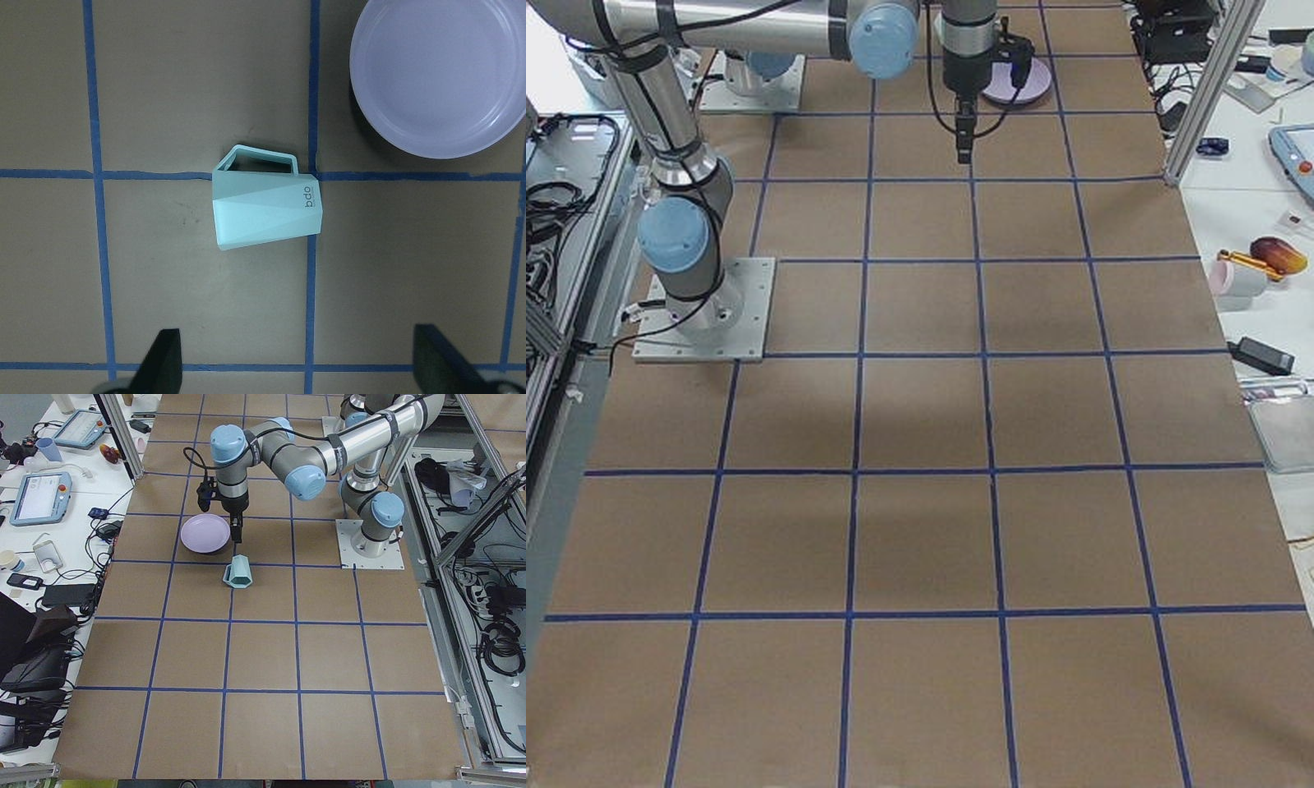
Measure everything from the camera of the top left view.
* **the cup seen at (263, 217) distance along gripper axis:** 21 centimeters
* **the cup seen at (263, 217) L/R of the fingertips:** Left
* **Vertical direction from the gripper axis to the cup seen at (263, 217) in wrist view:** Up
